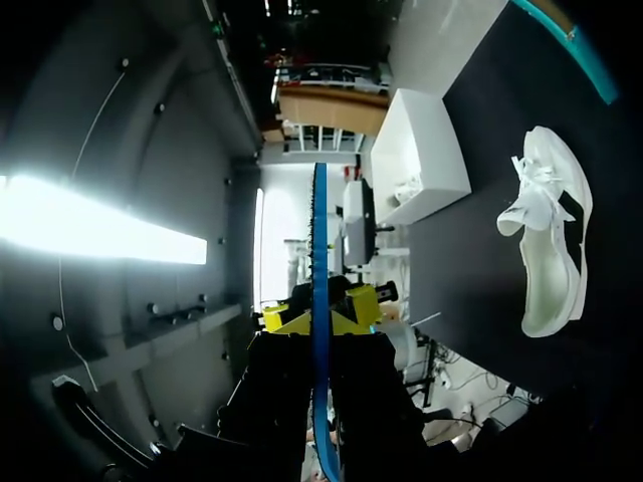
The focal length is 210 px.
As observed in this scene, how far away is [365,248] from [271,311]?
1.456 m

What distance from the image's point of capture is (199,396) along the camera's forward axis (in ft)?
8.715

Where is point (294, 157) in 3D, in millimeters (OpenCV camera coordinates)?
(-658, -1915, 4883)

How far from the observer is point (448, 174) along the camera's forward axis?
0.402 meters

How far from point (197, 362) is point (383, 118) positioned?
17.512 ft

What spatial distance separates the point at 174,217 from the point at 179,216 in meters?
0.143

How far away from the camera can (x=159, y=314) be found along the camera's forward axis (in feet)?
7.261

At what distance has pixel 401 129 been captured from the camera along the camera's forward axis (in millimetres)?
613

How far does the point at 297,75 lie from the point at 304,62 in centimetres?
27.4

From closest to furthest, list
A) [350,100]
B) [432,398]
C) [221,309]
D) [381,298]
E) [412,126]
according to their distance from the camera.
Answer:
[381,298], [412,126], [432,398], [350,100], [221,309]

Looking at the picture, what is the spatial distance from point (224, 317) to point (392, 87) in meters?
5.002

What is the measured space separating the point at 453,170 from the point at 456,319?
0.375 m

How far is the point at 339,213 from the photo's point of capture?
3288 mm

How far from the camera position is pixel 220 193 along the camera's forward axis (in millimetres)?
4241

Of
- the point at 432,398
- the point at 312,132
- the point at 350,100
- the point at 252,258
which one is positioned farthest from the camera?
the point at 252,258

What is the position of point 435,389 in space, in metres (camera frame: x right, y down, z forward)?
(1.070, 1.443, 1.405)

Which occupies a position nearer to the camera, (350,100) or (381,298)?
(381,298)

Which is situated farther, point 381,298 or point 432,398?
point 432,398

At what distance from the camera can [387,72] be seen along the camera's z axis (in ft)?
7.820

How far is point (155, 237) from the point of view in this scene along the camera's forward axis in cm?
139.1

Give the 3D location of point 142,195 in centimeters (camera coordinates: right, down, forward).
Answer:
(-232.4, -52.8, 198.1)

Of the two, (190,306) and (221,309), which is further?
(221,309)

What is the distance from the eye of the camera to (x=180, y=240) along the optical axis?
1.767 meters
